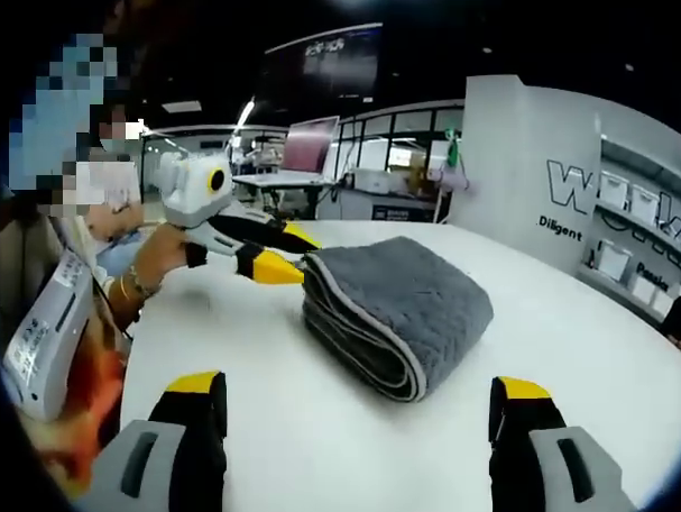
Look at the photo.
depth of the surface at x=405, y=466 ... 10.7 cm
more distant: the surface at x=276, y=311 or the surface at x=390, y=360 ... the surface at x=276, y=311
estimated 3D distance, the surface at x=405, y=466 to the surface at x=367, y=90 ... 86.0 cm
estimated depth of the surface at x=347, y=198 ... 259.6 cm
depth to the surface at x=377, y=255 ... 26.0 cm
